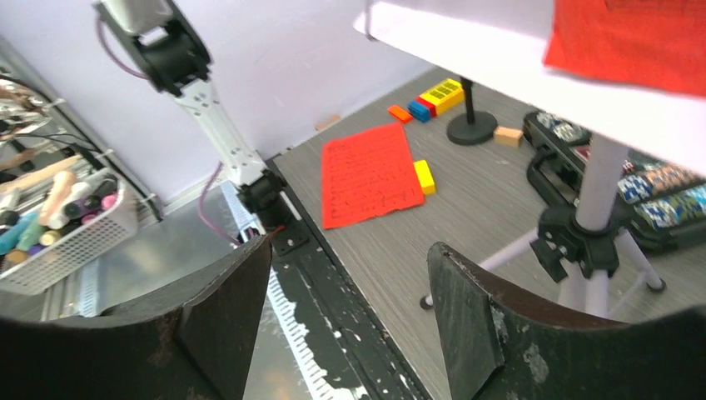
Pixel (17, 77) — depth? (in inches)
26.1 in

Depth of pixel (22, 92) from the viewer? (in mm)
680 mm

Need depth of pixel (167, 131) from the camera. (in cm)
86.8 cm

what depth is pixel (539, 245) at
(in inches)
10.4 in

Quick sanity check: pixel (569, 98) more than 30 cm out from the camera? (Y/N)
N

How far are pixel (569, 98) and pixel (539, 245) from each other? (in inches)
6.4 in

